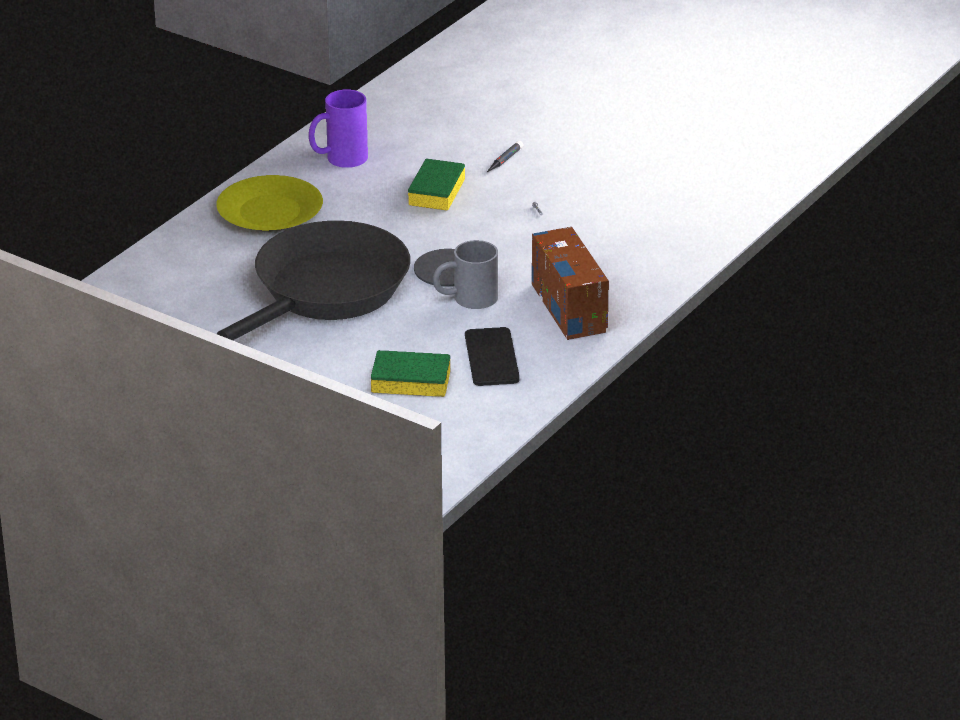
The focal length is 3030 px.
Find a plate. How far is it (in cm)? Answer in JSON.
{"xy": [269, 202], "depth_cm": 488.9}
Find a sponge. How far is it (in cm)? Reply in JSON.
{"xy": [436, 184], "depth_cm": 488.2}
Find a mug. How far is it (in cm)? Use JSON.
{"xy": [472, 274], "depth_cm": 459.9}
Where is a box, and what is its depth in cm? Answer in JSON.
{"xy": [570, 283], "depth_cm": 451.9}
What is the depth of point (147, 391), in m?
4.39
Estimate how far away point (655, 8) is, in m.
5.45
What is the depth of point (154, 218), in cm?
611.8
